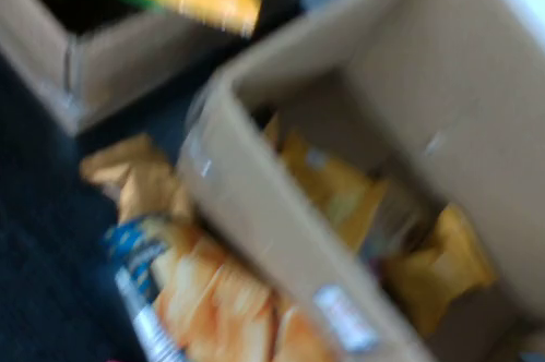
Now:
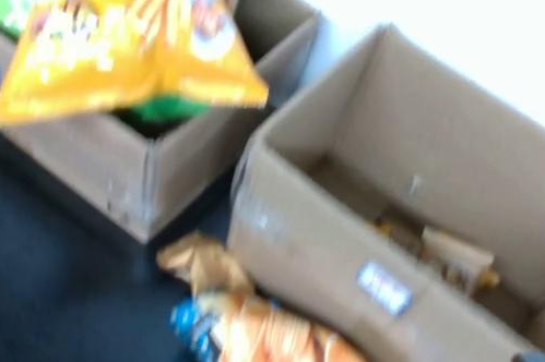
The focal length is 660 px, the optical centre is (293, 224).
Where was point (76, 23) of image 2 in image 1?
out of view
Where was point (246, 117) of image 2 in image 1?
hidden
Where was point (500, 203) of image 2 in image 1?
[534, 204]
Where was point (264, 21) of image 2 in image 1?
out of view
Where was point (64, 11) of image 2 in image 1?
out of view
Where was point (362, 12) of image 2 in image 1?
out of view
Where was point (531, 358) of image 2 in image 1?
on the gripper
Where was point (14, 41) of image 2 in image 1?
out of view
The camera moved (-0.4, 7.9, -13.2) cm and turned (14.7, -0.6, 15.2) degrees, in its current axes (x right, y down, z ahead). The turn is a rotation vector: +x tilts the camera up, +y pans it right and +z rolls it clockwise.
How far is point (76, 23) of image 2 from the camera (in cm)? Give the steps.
In image 1: out of view, so can't triangulate
Depth by eye ≈ 42.1 cm
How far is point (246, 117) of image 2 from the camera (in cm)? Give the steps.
In image 1: hidden, so can't triangulate
Depth by eye ≈ 58.1 cm
